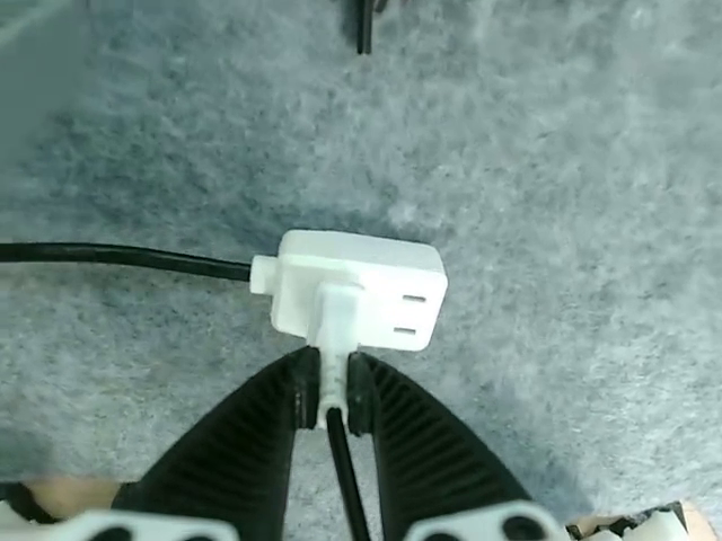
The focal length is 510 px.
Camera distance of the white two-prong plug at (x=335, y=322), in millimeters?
128 millimeters.

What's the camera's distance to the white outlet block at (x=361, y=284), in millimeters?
133 millimeters.

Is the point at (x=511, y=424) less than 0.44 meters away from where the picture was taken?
Yes.

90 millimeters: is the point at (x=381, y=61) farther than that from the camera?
Yes.

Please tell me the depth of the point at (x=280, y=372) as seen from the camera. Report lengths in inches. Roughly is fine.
4 inches.

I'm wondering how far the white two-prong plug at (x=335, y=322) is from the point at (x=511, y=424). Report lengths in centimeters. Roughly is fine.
11 centimeters.

